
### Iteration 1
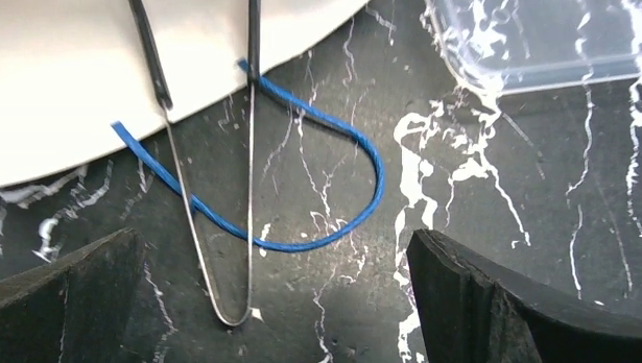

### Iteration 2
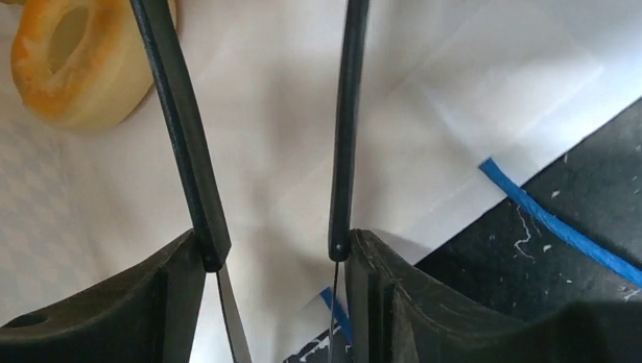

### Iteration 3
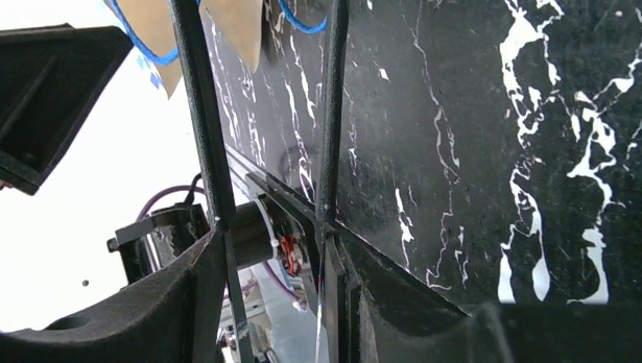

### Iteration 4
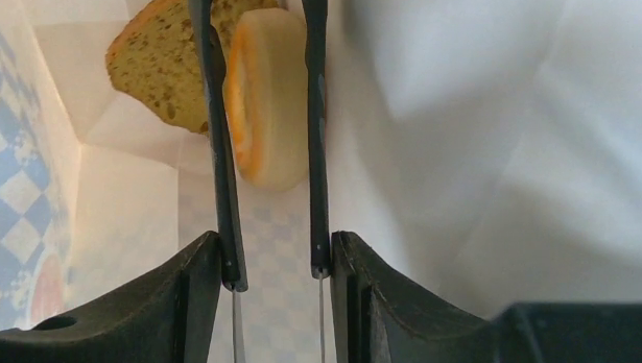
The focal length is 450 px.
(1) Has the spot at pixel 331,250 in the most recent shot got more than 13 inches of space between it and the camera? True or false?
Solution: False.
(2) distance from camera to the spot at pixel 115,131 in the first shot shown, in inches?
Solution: 8.6 inches from the camera.
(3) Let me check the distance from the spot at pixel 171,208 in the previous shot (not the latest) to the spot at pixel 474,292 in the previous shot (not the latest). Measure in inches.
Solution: 12.0 inches
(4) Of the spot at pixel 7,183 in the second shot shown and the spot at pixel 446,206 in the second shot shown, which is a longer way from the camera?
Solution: The spot at pixel 7,183 in the second shot shown lies farther out.
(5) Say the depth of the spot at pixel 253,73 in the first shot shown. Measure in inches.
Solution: Close to 9.5 inches.
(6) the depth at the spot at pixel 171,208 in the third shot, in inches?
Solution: It's roughly 16.2 inches from the lens.
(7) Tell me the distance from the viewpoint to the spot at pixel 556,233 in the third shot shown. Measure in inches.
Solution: I'd say 5.2 inches.
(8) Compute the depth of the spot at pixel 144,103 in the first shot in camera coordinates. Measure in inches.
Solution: I'd estimate 8.9 inches.
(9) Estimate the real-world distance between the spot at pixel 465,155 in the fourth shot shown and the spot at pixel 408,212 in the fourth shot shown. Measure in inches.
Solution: I get 1.8 inches.
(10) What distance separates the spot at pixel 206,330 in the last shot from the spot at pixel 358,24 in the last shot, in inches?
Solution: Just about 5.3 inches.
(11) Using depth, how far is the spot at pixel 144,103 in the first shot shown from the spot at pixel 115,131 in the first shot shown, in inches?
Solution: It comes to 0.8 inches.
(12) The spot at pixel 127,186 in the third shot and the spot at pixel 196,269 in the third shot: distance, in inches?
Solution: Straight line: 25.4 inches.
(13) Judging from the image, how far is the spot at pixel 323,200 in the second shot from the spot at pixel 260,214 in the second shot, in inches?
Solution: Best guess: 1.3 inches.
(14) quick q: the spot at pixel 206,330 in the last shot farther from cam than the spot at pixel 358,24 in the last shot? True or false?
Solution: False.
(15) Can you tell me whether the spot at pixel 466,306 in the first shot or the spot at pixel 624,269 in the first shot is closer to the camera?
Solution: Pretty sure it's the spot at pixel 466,306 in the first shot.
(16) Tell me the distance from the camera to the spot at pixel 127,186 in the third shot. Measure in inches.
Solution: About 27.3 inches from the camera.
